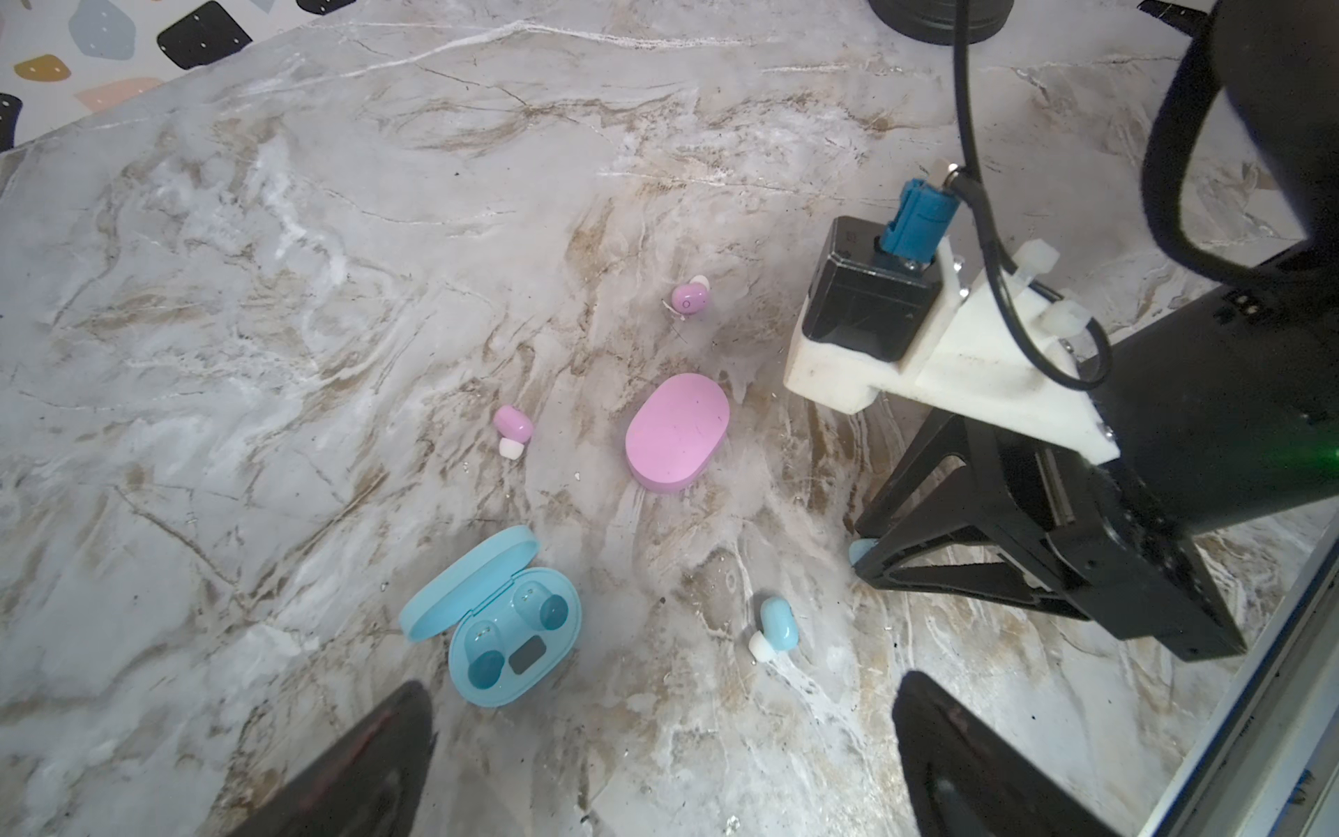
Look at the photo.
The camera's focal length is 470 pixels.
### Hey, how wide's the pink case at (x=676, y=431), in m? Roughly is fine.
0.04 m

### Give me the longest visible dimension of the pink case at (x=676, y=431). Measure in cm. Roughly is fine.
6 cm

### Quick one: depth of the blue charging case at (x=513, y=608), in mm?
205 mm

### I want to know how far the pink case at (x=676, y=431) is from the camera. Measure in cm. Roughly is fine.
23 cm

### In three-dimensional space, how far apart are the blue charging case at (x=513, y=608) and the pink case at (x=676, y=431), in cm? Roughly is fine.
10 cm

